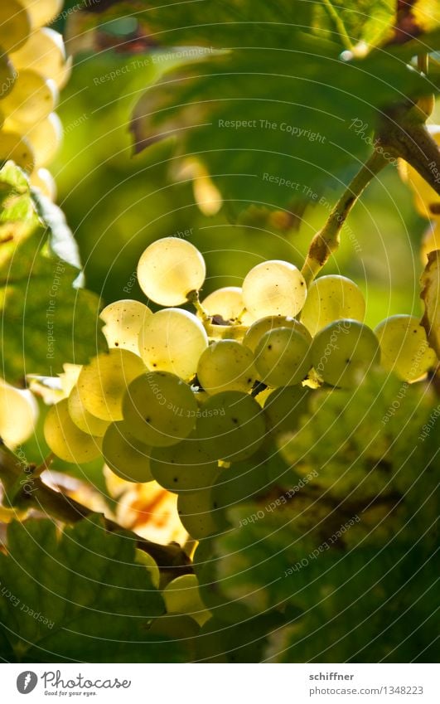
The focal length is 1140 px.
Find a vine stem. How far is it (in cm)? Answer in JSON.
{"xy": [340, 217], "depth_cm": 23.3}
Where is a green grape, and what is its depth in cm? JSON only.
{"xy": [160, 409], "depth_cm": 22.1}
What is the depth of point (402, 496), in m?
0.216
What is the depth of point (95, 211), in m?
0.285
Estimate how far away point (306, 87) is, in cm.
23.4
